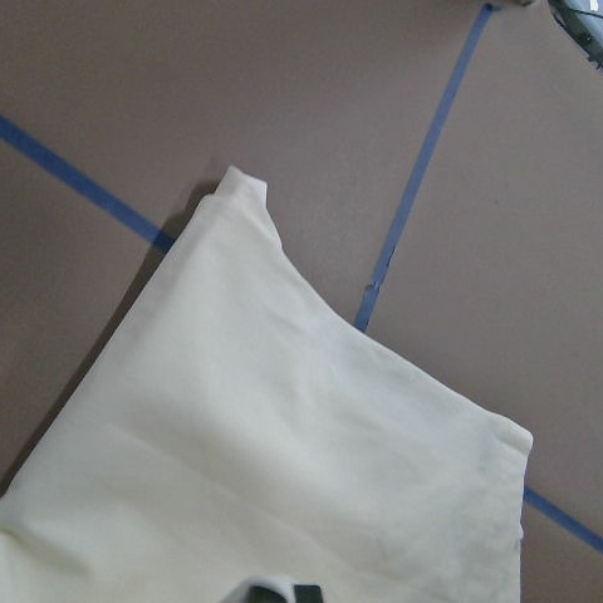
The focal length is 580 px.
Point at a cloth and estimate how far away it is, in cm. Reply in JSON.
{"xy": [240, 439], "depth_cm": 31.3}
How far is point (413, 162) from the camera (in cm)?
41.8
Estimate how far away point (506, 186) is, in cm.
46.1
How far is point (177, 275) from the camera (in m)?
0.313
